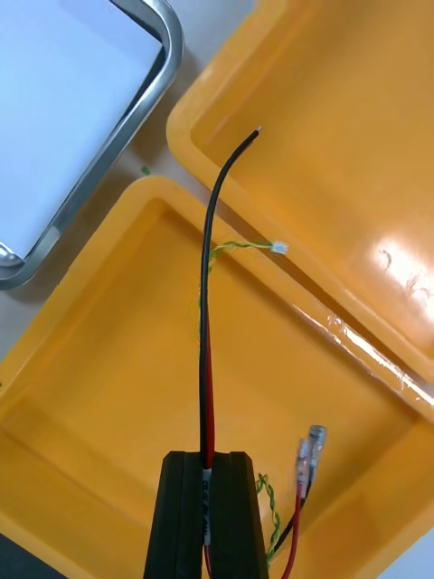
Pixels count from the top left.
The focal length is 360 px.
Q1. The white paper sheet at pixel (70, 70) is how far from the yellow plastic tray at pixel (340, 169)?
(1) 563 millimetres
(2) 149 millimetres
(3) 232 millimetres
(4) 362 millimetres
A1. 3

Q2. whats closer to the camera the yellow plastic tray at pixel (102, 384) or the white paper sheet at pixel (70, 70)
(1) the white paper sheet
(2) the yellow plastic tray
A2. 1

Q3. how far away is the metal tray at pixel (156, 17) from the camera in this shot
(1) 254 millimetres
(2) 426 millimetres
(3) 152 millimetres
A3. 1

